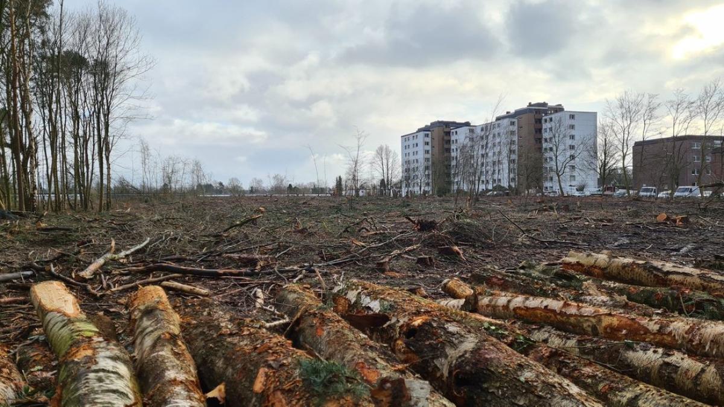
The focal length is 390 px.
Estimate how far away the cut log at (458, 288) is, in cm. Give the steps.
Opposite edges: (443, 280), (471, 295)
Physical size ≈ 37.7 cm
Size in the image = √((471 − 443)² + (295 − 280)²) = 32 px
Distance from the camera = focal length × physical size ÷ size in the image = 390 × 37.7 ÷ 32 = 459.5 cm
